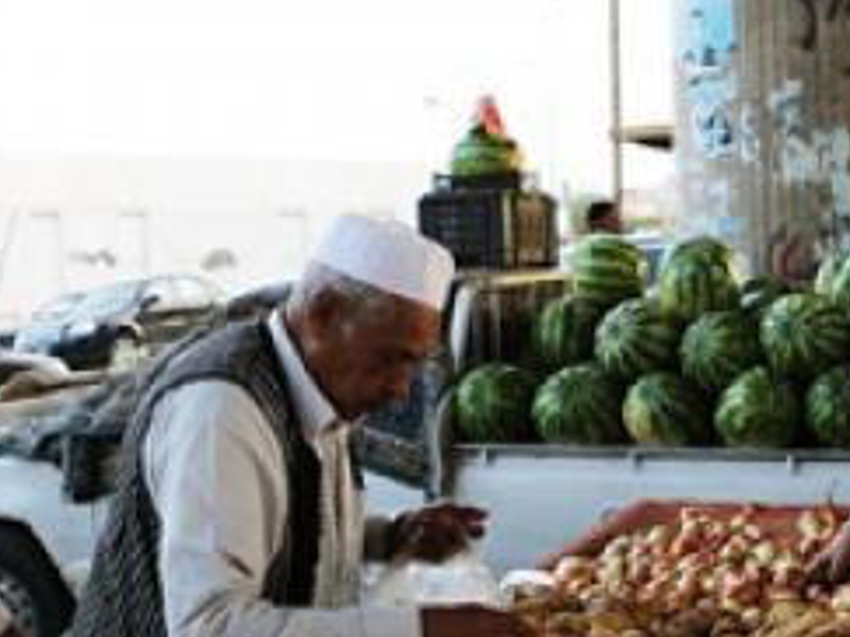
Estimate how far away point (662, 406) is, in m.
6.414
